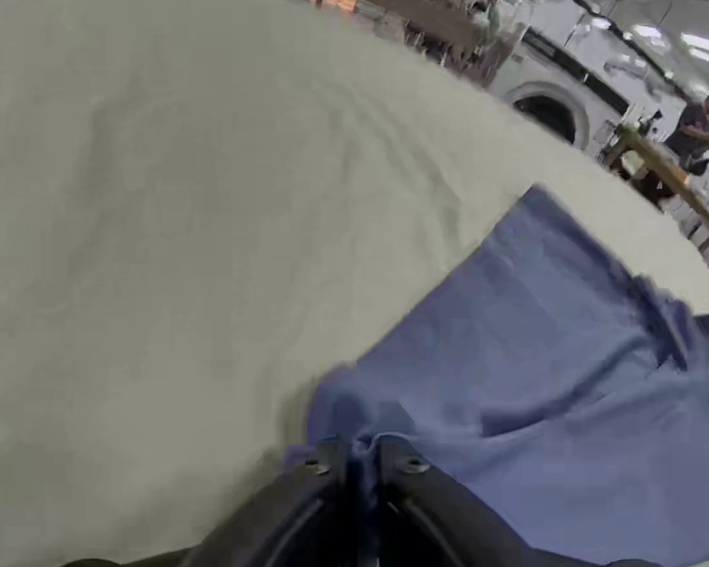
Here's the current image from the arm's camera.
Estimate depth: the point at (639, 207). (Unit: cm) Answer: 89.3
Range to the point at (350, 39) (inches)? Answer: 26.4
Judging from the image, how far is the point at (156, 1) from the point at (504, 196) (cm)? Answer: 62.8
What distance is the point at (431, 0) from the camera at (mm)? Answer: 1244
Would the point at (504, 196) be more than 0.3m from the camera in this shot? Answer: yes
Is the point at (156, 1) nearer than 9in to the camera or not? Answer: no
